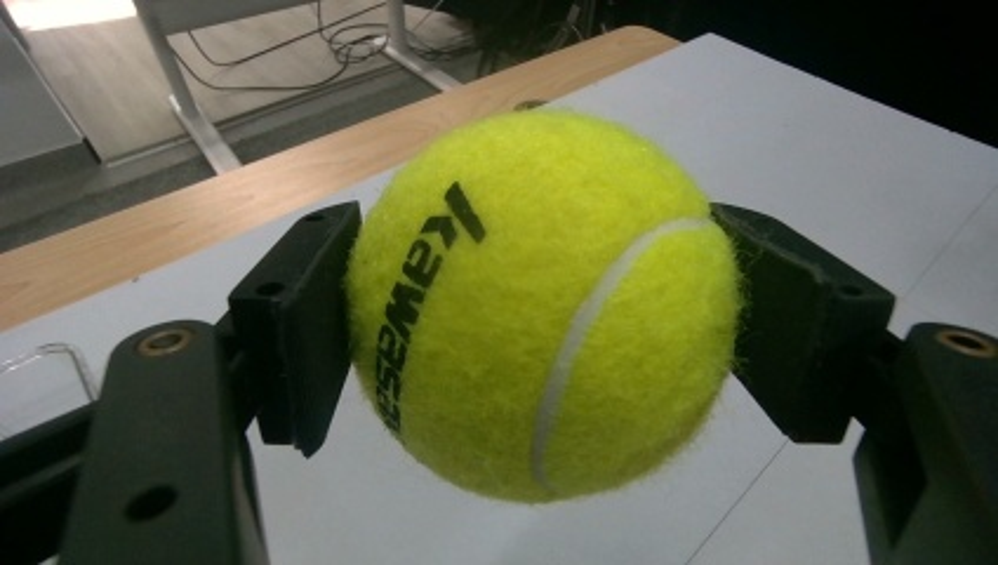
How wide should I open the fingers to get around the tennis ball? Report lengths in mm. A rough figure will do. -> approximately 65 mm
